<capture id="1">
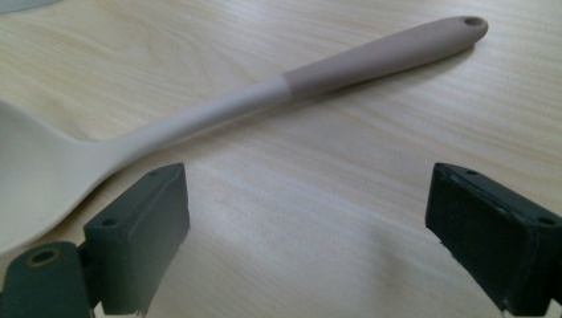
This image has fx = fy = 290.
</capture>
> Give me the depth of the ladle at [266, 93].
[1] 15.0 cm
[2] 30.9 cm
1
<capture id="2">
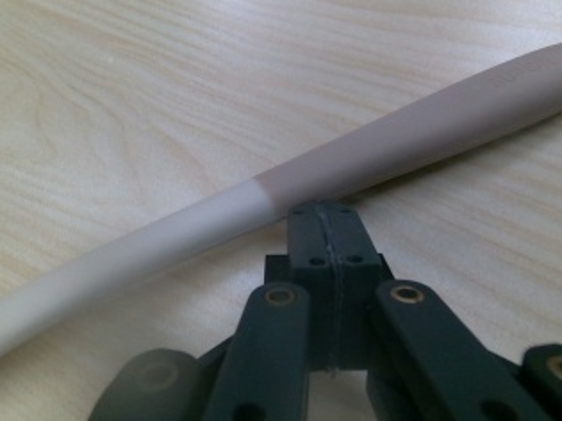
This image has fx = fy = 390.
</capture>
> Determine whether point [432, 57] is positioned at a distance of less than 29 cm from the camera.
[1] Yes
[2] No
1
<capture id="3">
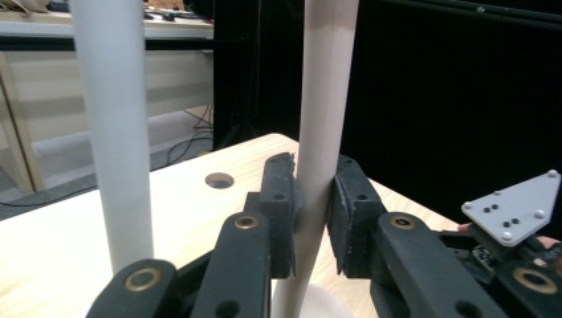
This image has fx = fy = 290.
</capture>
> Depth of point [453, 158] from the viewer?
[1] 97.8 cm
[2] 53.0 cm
1
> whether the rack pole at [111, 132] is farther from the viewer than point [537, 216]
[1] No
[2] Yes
1
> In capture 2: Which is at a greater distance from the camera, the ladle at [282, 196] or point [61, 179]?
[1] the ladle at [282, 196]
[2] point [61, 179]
2
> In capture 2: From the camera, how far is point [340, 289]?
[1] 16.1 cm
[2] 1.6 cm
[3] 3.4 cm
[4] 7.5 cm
4
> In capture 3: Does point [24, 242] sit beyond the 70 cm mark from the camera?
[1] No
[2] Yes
1
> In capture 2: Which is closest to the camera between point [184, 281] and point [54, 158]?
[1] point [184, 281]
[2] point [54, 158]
1
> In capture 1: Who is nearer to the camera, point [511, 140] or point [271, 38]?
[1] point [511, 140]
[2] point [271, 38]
1
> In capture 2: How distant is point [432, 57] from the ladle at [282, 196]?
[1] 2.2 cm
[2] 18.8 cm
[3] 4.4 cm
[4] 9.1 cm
4
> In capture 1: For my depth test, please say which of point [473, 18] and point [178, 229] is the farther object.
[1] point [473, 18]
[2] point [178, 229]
1
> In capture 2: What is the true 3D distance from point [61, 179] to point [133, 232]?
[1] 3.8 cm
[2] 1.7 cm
1
